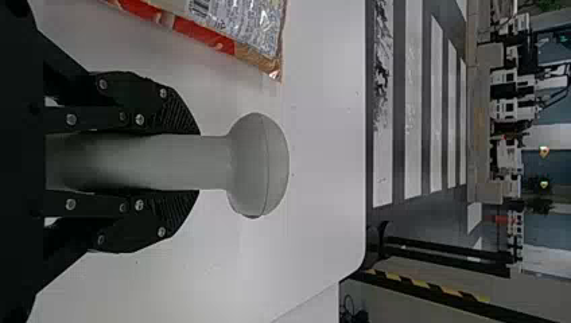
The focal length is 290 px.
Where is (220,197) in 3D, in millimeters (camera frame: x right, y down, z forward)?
(-72, 38, 300)

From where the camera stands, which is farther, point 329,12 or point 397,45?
point 397,45

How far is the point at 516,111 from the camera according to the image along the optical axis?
24.302 feet

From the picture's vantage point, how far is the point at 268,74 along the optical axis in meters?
0.33

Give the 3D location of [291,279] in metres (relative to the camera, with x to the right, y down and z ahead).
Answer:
(0.002, 0.159, 0.390)

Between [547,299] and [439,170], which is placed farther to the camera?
[439,170]

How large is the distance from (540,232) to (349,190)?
48.709 ft

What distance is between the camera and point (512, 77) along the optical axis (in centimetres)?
727.6

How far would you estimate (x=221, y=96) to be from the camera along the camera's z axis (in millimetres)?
301

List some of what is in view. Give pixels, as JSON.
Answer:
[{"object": "grey scanner", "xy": [259, 164]}, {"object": "barcode", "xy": [198, 8]}]

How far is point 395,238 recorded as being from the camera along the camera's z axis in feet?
8.17

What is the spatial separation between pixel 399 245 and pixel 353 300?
2.223 ft

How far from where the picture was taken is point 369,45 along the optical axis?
228.2cm

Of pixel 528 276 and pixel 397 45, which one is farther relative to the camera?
pixel 397 45

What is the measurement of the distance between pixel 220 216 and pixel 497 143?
906.9 cm

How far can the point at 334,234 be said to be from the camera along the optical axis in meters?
0.47

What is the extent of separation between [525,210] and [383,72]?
506.34 inches

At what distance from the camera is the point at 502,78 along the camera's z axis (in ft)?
24.21
